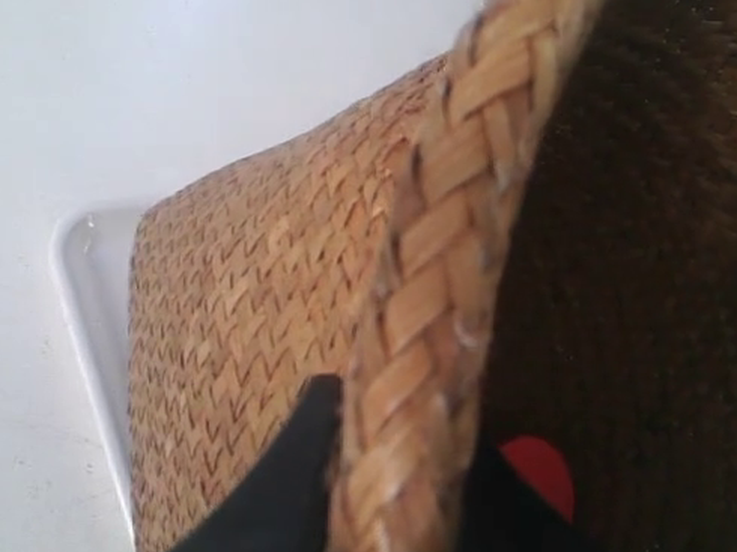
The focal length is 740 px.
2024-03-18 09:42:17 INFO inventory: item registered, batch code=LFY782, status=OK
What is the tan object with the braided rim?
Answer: A woven basket
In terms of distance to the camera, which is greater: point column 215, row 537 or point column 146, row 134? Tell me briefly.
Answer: Point column 146, row 134 sits farther back.
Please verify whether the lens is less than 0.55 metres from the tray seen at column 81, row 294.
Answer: yep
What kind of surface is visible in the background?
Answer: The background shows a plain white surface.
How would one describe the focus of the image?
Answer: Somewhat soft and blurry
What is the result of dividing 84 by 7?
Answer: 12
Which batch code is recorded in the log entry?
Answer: LFY782
